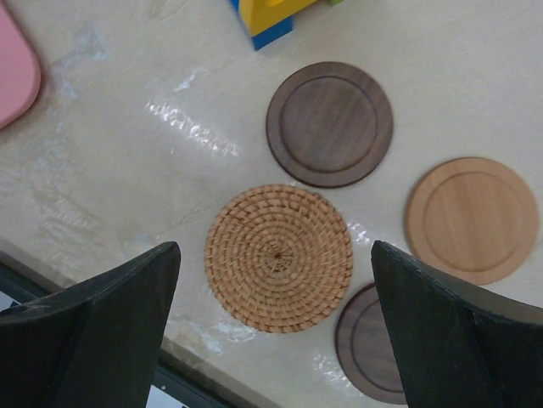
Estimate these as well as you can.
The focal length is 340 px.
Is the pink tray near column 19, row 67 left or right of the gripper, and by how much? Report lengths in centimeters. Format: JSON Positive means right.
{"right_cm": -19.6}
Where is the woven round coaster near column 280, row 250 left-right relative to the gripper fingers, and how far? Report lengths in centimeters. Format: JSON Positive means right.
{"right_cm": 0.3}
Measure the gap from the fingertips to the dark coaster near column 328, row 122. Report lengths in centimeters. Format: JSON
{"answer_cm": 12.4}
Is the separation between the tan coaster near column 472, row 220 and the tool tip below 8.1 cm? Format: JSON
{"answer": false}
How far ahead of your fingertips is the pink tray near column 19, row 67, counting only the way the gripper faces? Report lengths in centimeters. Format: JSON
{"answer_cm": 16.2}
